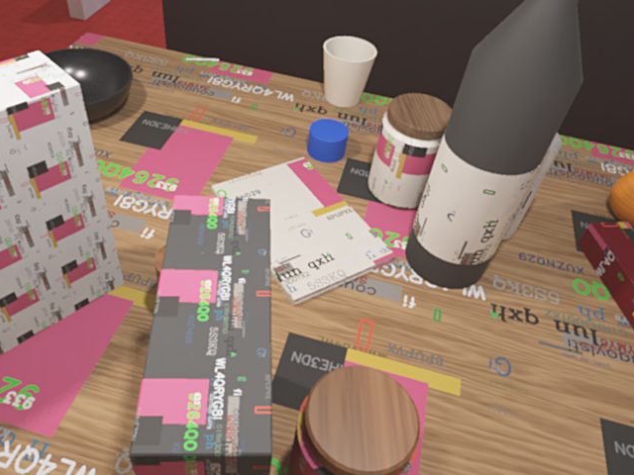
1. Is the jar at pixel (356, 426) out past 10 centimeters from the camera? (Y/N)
Y.
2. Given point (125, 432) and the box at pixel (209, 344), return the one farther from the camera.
point (125, 432)
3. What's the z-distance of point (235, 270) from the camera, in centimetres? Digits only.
29.5
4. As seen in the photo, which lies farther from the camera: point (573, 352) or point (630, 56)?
point (630, 56)
